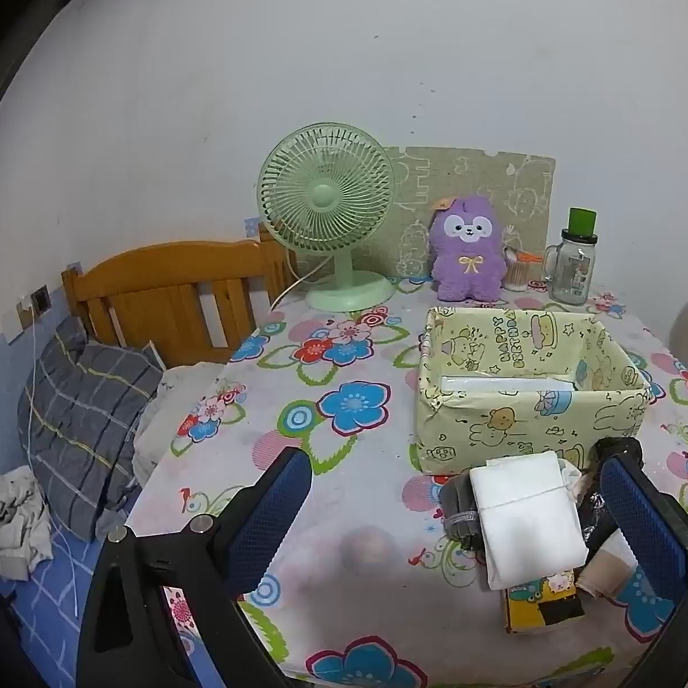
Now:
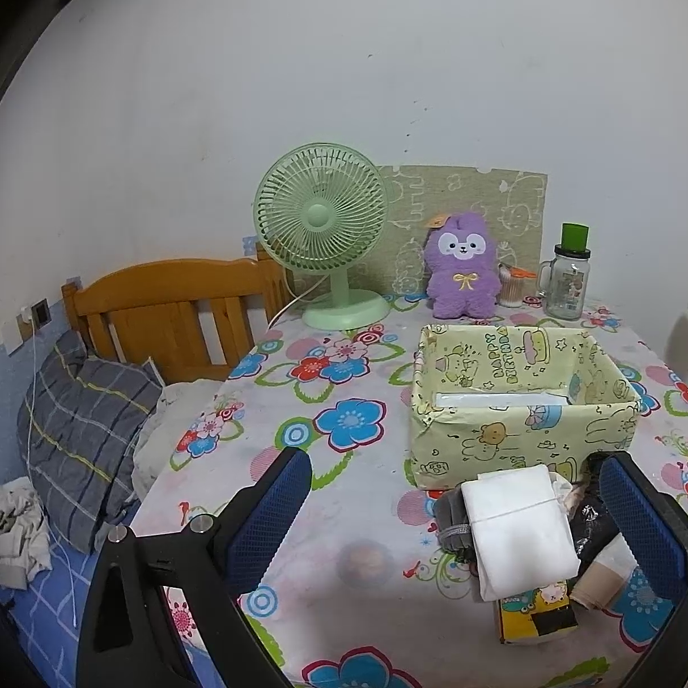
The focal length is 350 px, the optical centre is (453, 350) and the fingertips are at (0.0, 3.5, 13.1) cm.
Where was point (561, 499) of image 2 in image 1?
[570, 487]
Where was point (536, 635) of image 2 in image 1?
[543, 624]
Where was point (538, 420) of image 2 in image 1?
[547, 406]
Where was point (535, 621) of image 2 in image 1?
[542, 610]
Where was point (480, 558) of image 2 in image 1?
[488, 546]
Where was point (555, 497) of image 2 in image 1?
[563, 485]
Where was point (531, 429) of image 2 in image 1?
[540, 414]
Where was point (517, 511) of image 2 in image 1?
[525, 499]
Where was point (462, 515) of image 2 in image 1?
[470, 502]
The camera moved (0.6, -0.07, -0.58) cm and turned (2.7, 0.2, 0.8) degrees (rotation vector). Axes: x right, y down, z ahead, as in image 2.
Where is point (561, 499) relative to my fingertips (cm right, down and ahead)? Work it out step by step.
Same point in image 1: (570, 487)
Lens distortion: noticeable, but triangulation still works here
Without the rotation = (570, 487) rotated by (-2.7, -0.2, -0.8) degrees = (573, 505)
Disparity in x = 573 - 561 = 12 px
Pixels from centre = 573 - 453 = 120 px
Depth = (focal length * move right - pixels from centre * move ahead) / disparity = (350 * 0.6 - 120 * (-0.58)) / 12 = (210 - (-69.6)) / 12 = 279.6 / 12 = 23.3 cm
Right of the camera ≈ 8.0 cm
Down from the camera ≈ 11.0 cm
From the fingertips = (right, down, depth) - fingertips = (8.0, 11.0, 23.3) - (0.0, 3.5, 13.1) = (8.0, 7.5, 10.2) cm
Between the fingers? no
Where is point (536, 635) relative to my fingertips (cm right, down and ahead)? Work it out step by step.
Same point in image 1: (543, 624)
Lens distortion: too large to triangulate
Depth by eye ≈ 16.5 cm
Right of the camera ≈ 5.4 cm
Down from the camera ≈ 18.3 cm
From the fingertips = (right, down, depth) - fingertips = (5.4, 18.3, 16.5) - (0.0, 3.5, 13.1) = (5.4, 14.8, 3.4) cm
Between the fingers? no
